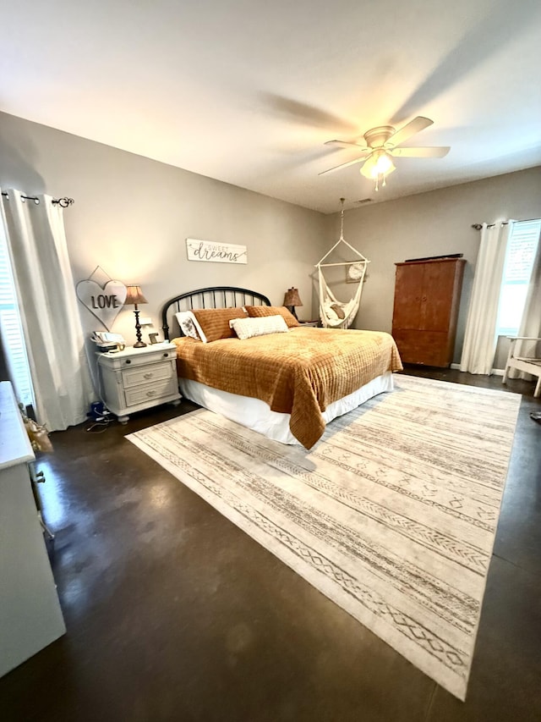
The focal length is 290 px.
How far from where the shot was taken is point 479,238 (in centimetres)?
399

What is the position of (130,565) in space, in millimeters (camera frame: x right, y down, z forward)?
(-632, 925, 1324)

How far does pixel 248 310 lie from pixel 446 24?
2.81m

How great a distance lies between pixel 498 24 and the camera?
5.21 ft

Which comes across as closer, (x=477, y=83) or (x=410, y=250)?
(x=477, y=83)

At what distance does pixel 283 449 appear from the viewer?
226 centimetres

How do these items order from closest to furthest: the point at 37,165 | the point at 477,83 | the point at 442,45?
the point at 442,45
the point at 477,83
the point at 37,165

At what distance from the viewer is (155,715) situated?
853 millimetres

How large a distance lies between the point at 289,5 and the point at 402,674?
2826 mm

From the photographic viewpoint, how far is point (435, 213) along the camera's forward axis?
430cm

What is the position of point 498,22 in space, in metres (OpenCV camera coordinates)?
(1.22, -1.81, 1.57)

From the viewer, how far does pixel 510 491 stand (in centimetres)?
175

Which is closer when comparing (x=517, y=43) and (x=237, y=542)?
(x=237, y=542)

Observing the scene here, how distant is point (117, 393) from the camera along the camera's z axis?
8.77 feet

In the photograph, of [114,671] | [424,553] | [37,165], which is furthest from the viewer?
[37,165]

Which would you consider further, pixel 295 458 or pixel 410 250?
pixel 410 250

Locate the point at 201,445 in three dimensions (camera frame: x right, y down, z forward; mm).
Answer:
(-545, 669, 2318)

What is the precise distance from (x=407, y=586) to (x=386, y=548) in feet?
0.57

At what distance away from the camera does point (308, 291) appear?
18.1ft

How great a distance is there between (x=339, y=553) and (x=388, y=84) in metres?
2.91

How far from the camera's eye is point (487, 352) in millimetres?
4016

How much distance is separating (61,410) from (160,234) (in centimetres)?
206

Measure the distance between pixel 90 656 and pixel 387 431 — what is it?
2.24m
